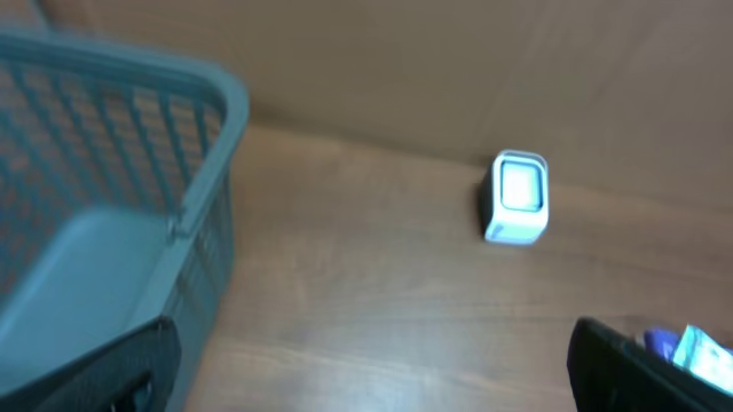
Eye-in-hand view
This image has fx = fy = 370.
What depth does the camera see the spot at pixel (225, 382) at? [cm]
About 43.9 cm.
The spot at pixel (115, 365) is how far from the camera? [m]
About 0.073 m.
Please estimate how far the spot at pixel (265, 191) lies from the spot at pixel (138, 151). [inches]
About 8.2 in.
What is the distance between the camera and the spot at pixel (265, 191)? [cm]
About 60.0 cm.
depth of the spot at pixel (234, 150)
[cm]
About 29.2 cm.
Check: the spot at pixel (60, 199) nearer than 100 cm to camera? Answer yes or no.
Yes.
